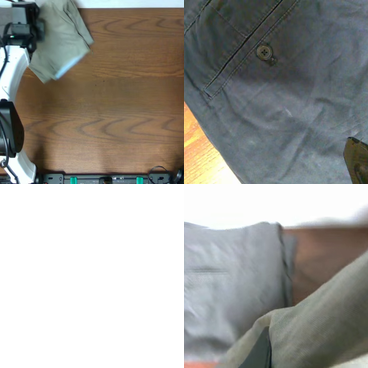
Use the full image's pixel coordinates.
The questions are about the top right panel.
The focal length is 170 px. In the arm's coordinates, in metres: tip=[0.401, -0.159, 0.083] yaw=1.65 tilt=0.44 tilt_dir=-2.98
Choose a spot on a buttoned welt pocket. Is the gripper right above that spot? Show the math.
Buttoned welt pocket: pixel (263, 51)
Spot straight below the gripper: (264, 126)
Offset right in the image ≈ 0.000 m
Offset up in the image ≈ 0.075 m
Image right, in the arm's axes = (cos(yaw), sin(yaw)) = (cos(1.65), sin(1.65)) = (-0.079, 0.997)
Image up, in the arm's axes = (-sin(yaw), cos(yaw)) = (-0.997, -0.079)
Move = offset right · image right + offset up · image up = 0.000 · (-0.079, 0.997) + 0.075 · (-0.997, -0.079) = (-0.075, -0.006) m
Target = tip + move = (0.401, -0.159) + (-0.075, -0.006) = (0.326, -0.165) m
Distance to move = √((-0.075)² + (-0.006)²) = 0.075 m
Lined up (within 0.02 m)? 0.075 ≥ 0.02, so no
